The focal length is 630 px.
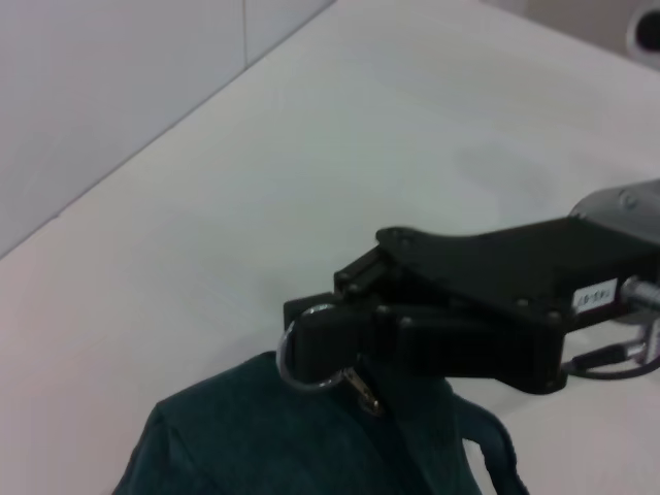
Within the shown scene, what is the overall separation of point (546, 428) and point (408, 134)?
0.281m

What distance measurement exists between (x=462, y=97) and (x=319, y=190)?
7.61 inches

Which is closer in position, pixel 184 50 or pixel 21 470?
pixel 21 470

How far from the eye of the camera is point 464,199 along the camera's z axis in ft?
1.719

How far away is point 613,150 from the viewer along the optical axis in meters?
0.582

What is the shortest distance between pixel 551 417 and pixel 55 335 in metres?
0.327

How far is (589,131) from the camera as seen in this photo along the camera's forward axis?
23.42 inches

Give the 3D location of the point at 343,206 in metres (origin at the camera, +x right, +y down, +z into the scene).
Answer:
(0.017, -0.035, 0.507)

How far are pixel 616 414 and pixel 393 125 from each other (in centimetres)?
30.1

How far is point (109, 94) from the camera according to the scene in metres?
0.459

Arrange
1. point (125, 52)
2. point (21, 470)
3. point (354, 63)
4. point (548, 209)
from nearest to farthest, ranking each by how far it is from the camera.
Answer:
point (21, 470) → point (125, 52) → point (548, 209) → point (354, 63)

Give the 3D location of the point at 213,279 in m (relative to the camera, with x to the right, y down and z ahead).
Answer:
(-0.079, 0.022, 0.453)

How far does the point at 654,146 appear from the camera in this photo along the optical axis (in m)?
0.591

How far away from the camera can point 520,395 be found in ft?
1.369

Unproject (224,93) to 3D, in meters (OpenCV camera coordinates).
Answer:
(-0.091, -0.143, 0.576)

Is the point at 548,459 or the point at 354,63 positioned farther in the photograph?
the point at 354,63

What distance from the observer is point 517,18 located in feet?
2.319

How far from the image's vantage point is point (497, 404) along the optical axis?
0.412 m

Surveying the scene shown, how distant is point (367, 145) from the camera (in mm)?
554

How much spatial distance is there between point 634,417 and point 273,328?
0.245 metres

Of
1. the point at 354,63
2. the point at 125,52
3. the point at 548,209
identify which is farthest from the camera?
the point at 354,63

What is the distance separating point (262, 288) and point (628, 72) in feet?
1.539

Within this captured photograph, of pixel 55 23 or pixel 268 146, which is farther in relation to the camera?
pixel 268 146
